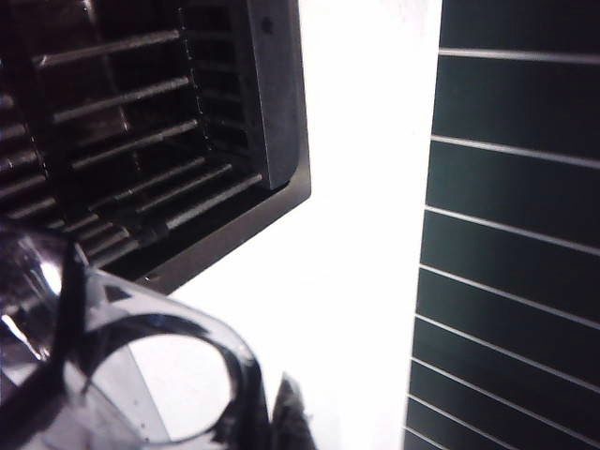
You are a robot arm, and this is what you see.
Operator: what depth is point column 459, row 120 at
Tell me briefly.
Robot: 15.2 inches from the camera.
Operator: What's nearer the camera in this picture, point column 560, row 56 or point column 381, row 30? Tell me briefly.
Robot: point column 560, row 56
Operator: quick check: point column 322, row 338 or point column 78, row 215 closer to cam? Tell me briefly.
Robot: Pretty sure it's point column 78, row 215.
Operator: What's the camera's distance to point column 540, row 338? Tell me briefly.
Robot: Estimated at 17.4 inches.
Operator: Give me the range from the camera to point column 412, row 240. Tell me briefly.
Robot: Estimated at 18.4 inches.
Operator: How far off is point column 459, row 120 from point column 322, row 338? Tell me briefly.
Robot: Around 10.5 inches, point to point.
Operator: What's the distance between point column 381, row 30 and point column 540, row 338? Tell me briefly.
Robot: Best guess: 13.5 inches.
